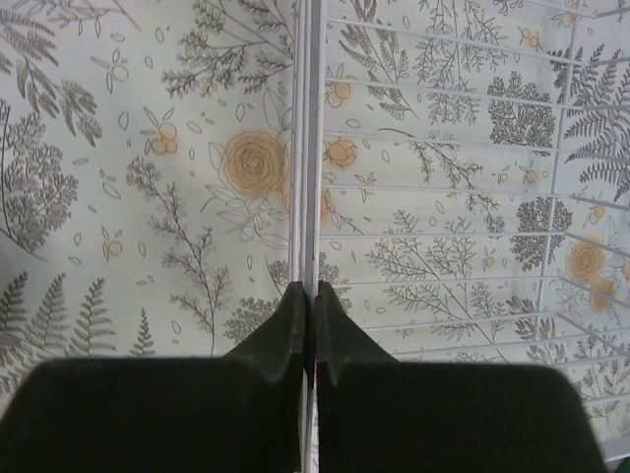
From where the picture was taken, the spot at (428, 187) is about 268 millimeters away.
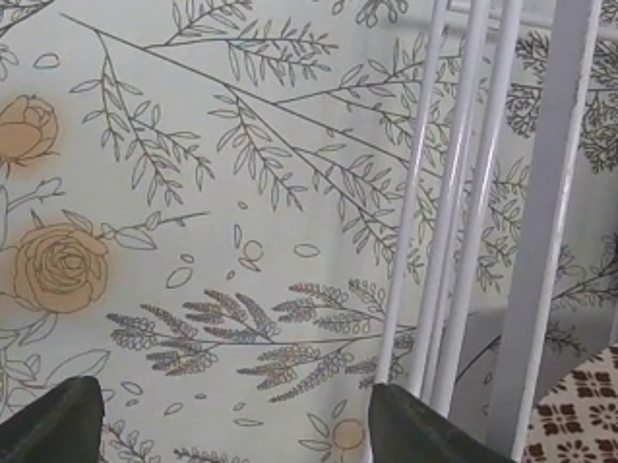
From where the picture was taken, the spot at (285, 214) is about 231 millimeters away.
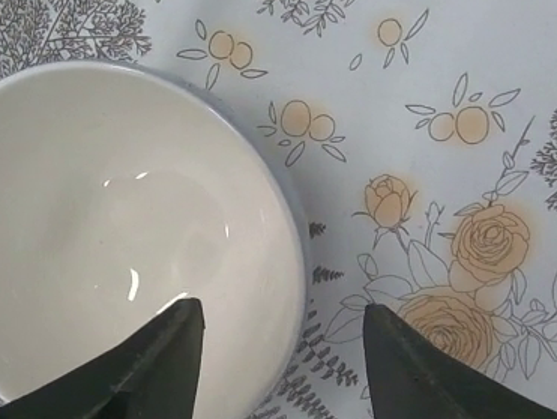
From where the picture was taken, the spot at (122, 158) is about 223 millimeters away.
